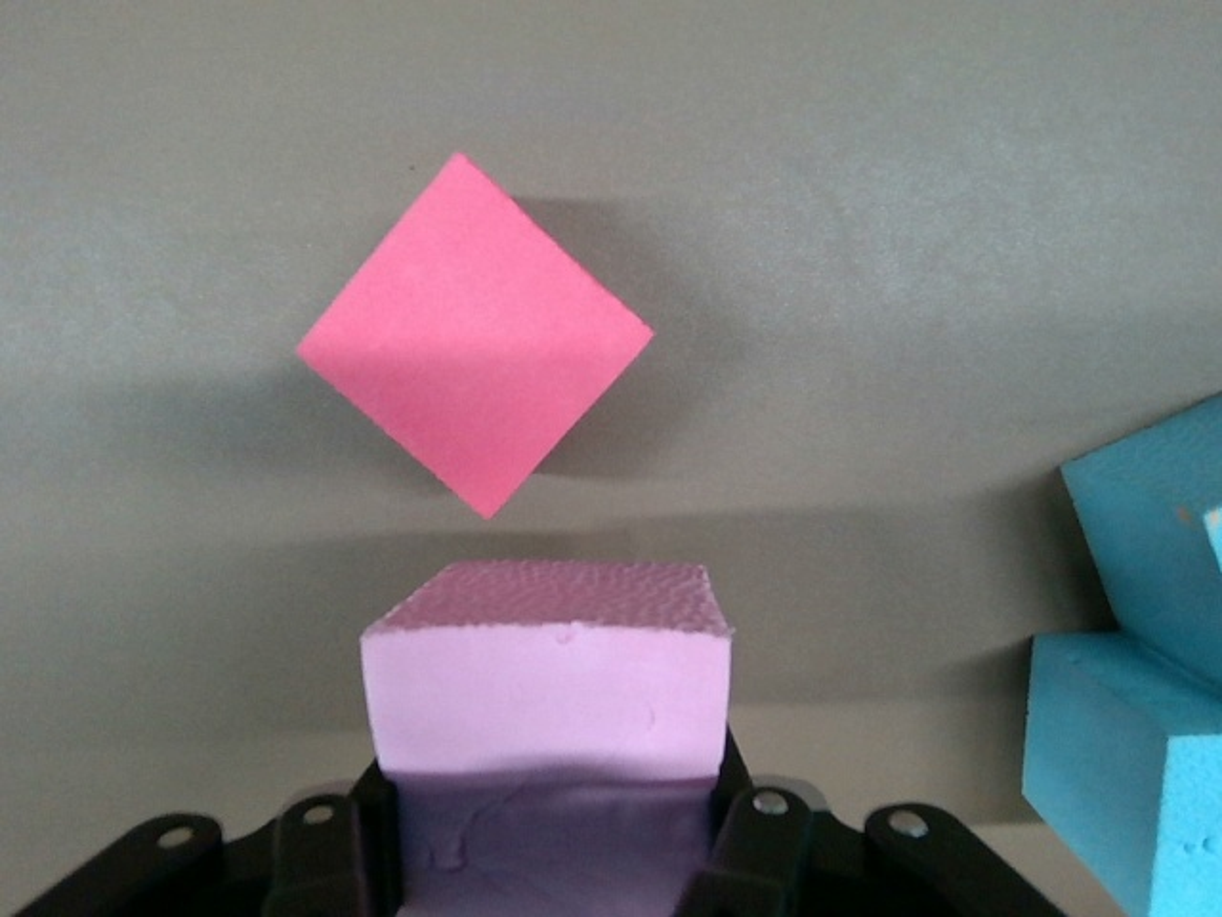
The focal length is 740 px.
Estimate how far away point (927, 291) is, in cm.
22.1
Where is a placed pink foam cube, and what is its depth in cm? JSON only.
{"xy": [472, 339], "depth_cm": 16.6}
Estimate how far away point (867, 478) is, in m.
0.232
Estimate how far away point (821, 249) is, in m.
0.219
